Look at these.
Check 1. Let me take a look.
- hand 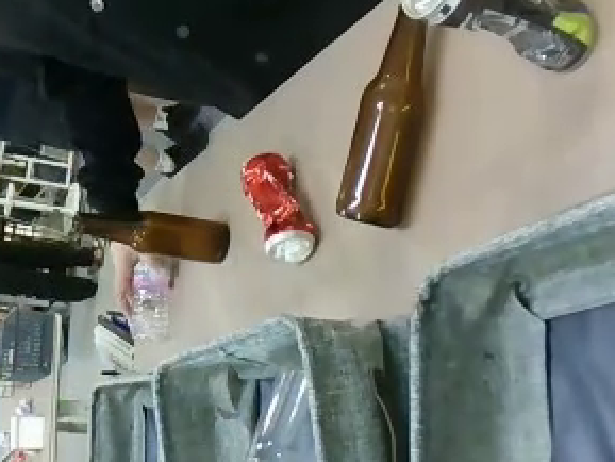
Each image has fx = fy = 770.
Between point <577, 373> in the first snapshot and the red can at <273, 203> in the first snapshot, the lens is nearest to point <577, 373> in the first snapshot.
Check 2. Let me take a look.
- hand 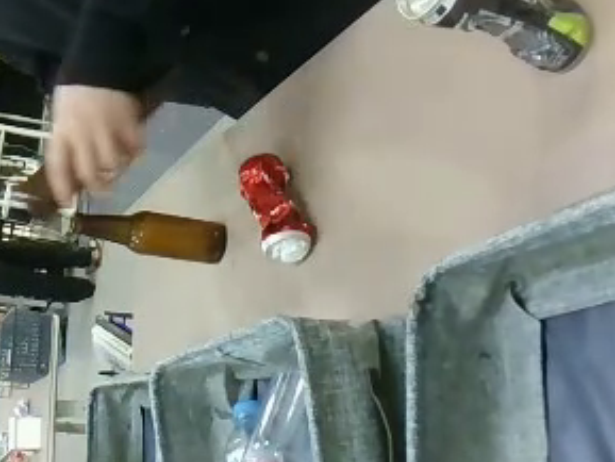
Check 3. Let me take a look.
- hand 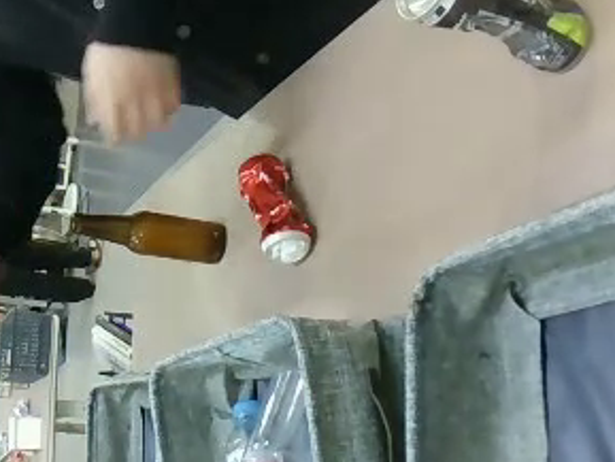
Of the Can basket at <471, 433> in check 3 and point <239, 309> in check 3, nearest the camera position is the Can basket at <471, 433> in check 3.
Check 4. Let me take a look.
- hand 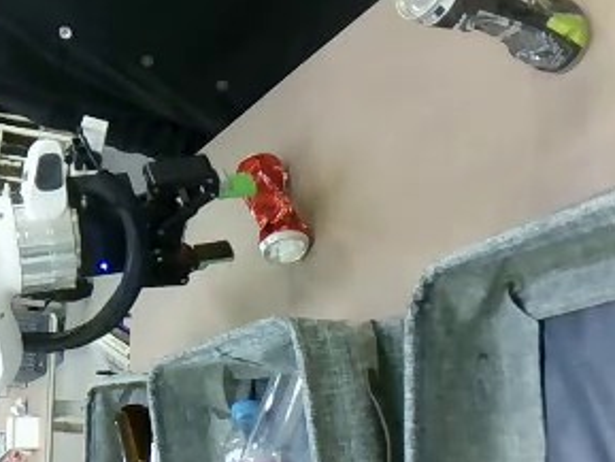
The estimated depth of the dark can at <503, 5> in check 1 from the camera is 449 millimetres.
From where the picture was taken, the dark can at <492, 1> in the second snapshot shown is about 446 millimetres away.
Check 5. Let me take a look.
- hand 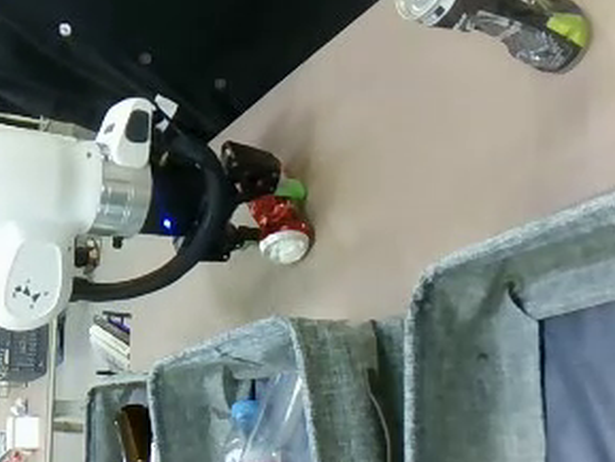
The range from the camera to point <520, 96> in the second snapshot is 541 millimetres.
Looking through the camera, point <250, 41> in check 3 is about 866 millimetres away.
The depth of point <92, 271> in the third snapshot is 4531 millimetres.
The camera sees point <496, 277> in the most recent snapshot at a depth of 482 millimetres.
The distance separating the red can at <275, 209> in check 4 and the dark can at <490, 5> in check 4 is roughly 376 millimetres.
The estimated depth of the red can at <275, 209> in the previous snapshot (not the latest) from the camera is 775 millimetres.
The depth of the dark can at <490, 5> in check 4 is 447 millimetres.
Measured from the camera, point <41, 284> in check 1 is 4371 millimetres away.
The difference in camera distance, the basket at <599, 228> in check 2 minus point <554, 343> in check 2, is -78 millimetres.
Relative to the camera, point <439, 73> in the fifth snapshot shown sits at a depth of 628 millimetres.
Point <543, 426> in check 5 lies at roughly 465 millimetres from the camera.
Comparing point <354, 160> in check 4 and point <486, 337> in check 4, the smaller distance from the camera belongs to point <486, 337> in check 4.
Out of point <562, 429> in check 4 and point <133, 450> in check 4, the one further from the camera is point <133, 450> in check 4.
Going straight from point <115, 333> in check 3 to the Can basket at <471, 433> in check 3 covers 2899 millimetres.
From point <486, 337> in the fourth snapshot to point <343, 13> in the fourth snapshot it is 529 millimetres.
